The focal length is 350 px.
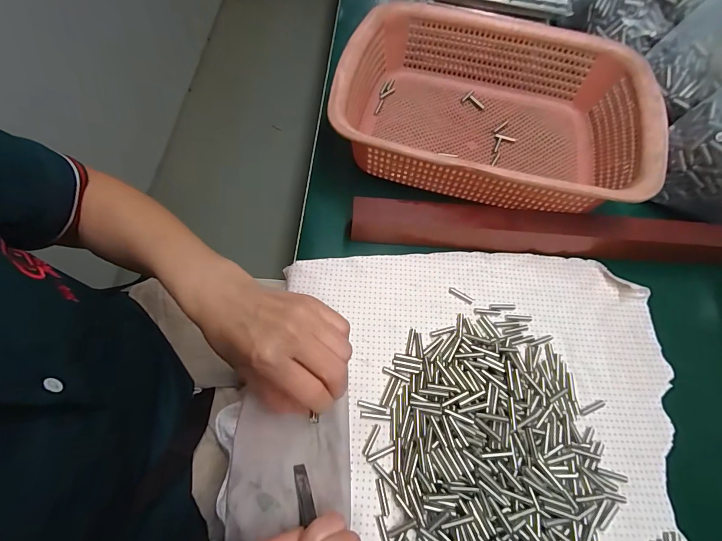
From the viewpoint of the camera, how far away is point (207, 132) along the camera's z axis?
1.480 meters

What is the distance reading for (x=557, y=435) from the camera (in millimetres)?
270

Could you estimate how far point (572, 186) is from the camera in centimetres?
28.9

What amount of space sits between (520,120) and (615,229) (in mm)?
177

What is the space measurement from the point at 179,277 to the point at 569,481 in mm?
320

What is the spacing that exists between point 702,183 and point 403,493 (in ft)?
1.284

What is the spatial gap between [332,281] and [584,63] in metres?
0.368

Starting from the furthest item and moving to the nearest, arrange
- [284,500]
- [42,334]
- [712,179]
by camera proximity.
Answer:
[712,179]
[284,500]
[42,334]

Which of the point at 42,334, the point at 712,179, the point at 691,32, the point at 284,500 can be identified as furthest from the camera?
the point at 691,32

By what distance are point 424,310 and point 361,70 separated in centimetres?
25.7

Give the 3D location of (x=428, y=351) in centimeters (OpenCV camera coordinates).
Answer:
(5.7, 6.9, 29.9)

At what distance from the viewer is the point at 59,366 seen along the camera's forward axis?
21.5cm

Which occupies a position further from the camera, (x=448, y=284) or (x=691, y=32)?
(x=691, y=32)

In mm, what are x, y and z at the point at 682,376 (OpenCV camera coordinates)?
(408, 134, 451)

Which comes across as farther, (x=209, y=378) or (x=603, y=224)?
(x=209, y=378)

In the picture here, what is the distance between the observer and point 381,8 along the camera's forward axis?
388mm

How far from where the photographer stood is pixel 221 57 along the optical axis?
160.6cm

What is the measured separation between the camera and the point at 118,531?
0.906 feet

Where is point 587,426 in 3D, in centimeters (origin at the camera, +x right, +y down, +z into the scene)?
(18.1, 12.5, 28.3)

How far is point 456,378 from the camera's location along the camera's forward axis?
0.928ft

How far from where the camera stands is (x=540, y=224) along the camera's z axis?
1.060 feet

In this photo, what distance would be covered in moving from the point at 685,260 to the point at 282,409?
40.7cm

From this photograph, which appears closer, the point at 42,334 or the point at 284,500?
the point at 42,334
